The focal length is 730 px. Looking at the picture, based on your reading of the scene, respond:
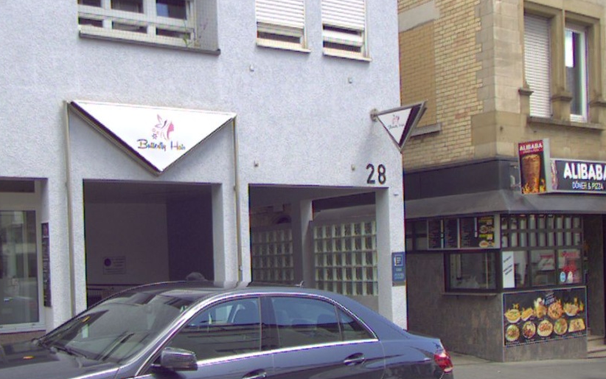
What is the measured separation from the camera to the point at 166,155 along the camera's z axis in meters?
9.40

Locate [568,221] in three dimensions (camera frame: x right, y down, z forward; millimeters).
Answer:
(5056, 654, 15291)

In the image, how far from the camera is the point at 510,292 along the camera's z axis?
13981 millimetres

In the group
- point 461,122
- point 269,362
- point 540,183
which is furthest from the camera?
point 461,122

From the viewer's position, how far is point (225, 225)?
10119 millimetres

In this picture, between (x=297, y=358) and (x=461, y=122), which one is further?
(x=461, y=122)

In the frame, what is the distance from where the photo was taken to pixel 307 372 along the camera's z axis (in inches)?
207

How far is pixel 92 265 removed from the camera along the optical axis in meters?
16.5

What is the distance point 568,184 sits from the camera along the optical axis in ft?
49.8

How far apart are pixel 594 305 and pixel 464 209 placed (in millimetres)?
4710

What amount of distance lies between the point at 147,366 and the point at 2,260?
10.4 metres

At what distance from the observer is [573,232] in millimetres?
15446

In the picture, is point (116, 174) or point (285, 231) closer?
point (116, 174)

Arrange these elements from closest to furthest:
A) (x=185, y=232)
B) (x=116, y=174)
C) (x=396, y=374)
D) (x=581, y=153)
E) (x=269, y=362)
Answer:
(x=269, y=362) → (x=396, y=374) → (x=116, y=174) → (x=581, y=153) → (x=185, y=232)

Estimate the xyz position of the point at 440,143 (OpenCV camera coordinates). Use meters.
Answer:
(2.56, -0.82, 14.84)

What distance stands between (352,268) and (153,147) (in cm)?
510

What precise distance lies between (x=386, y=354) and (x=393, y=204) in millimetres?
6680

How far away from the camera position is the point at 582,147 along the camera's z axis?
16.0 m

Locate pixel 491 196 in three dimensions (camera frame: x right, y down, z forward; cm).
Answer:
(323, 16, 1363)

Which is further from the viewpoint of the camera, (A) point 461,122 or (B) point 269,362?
(A) point 461,122

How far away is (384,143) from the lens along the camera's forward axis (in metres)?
12.2

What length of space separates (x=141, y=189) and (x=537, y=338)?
30.3ft

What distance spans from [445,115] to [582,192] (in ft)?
9.61
